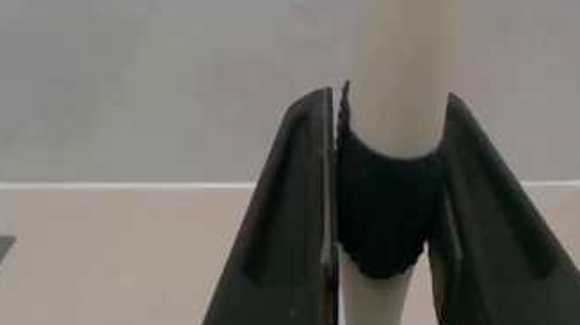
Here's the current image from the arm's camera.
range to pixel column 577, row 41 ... 0.512 meters
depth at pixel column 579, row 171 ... 0.598 meters
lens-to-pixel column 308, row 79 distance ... 0.543 meters
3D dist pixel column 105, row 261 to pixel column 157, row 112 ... 0.148 meters
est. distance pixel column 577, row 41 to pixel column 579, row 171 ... 0.155 meters
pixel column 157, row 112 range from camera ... 0.569 meters
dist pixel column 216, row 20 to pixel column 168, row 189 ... 0.185 meters
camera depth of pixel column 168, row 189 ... 0.598 meters
